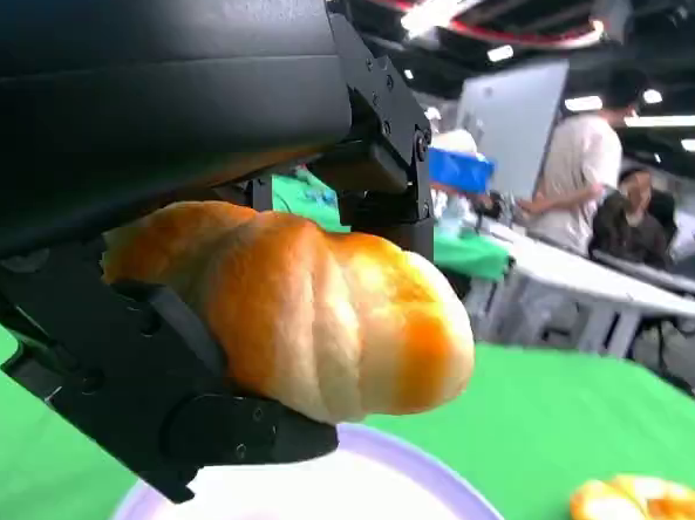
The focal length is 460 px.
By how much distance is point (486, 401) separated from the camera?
1.465ft

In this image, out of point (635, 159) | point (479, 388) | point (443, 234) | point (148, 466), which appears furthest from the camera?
point (635, 159)

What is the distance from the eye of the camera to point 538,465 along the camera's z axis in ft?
1.153

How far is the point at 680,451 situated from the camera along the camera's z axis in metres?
0.429

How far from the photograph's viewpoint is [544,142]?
3.901ft

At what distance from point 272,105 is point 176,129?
1.7 cm

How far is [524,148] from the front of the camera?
4.112ft

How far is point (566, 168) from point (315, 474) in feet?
7.017

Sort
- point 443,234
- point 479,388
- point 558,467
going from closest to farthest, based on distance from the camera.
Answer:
point 558,467 → point 479,388 → point 443,234

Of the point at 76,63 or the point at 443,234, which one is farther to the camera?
the point at 443,234

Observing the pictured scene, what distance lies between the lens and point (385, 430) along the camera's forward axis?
0.354 meters

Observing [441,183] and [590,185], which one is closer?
[441,183]

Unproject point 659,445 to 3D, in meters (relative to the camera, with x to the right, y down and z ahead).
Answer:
(0.301, 0.181, 0.431)

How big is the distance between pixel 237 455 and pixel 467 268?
0.848m

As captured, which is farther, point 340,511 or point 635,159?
point 635,159

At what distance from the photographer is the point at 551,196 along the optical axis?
2.122 meters

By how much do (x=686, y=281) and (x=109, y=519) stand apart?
2480mm

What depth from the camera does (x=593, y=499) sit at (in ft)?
0.894

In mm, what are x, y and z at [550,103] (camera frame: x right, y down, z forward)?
(532, -412, 1195)

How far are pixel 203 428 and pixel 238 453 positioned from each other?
0.012 metres

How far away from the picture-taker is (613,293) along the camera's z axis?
1.023 m

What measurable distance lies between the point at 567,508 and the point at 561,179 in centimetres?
205.4

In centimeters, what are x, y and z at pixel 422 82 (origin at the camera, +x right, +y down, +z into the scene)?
(75.7, -179.7, 464.9)
